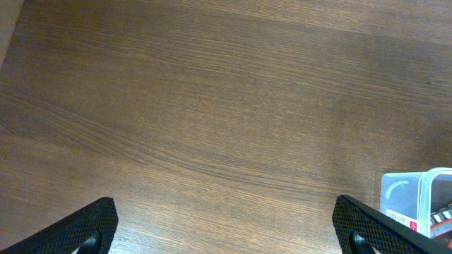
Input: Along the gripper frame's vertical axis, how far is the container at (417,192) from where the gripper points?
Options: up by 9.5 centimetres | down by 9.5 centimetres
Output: down by 9.5 centimetres
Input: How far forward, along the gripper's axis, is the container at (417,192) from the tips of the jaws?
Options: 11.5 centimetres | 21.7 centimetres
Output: 11.5 centimetres
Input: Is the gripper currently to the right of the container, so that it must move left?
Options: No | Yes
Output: No
